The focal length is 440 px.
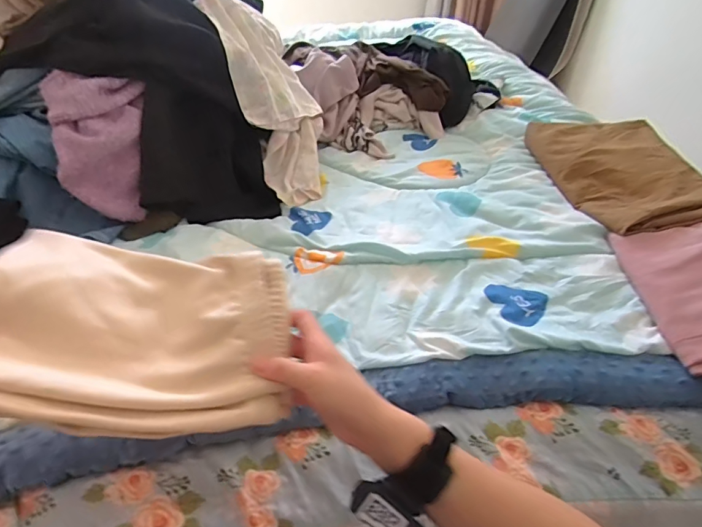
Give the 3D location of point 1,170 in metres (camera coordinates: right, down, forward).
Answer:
(-0.604, -0.161, 0.728)

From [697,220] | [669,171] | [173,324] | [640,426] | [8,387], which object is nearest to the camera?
[8,387]

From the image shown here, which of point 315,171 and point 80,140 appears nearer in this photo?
point 80,140

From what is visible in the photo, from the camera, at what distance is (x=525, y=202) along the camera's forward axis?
2.698 ft

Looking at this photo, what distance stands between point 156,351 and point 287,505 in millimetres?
218

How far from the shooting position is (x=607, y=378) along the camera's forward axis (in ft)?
1.799

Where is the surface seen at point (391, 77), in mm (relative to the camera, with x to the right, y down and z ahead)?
(97, -461, 1115)

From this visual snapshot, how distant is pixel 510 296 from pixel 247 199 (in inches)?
19.72

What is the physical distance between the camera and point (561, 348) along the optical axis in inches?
22.51

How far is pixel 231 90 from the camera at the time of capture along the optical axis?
0.815m

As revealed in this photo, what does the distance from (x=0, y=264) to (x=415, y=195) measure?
0.675m

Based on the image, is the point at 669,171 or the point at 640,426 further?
the point at 669,171

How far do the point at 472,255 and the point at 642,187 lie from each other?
340 mm

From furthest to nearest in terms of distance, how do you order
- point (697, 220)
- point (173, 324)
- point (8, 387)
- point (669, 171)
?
point (669, 171) → point (697, 220) → point (173, 324) → point (8, 387)

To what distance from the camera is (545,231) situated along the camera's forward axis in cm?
75.4

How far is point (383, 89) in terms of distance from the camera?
1121 millimetres

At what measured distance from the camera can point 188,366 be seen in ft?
1.288

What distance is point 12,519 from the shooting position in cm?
44.6

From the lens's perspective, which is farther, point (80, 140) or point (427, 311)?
point (80, 140)

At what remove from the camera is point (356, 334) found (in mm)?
603

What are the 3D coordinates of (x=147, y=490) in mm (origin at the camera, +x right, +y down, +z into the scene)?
(-220, 245, 466)

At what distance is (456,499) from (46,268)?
1.378 feet

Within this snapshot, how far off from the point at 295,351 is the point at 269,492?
0.165 m
